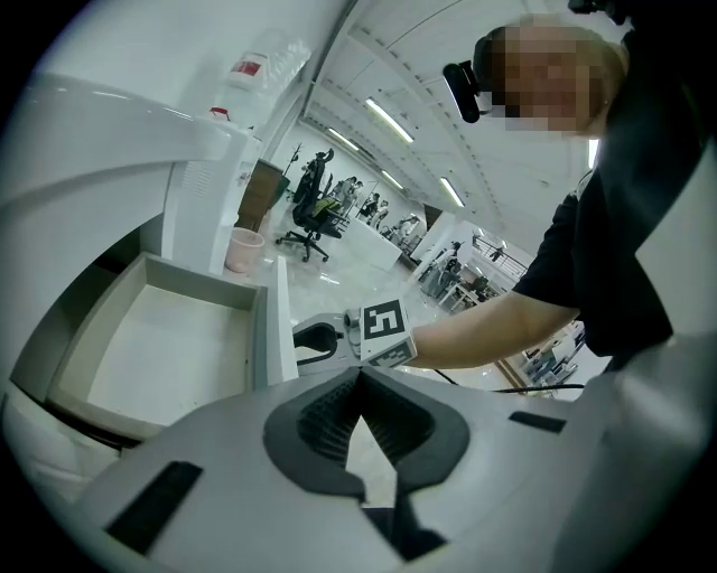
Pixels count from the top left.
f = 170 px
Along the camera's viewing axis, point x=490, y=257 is 4.76 metres out.
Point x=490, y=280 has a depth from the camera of 4.67 metres.
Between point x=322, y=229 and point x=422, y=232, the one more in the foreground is point x=322, y=229.
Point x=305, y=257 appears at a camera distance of 1.96 metres.
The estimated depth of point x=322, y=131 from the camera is 4.15 metres.
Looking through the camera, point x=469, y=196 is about 3.92 metres away.
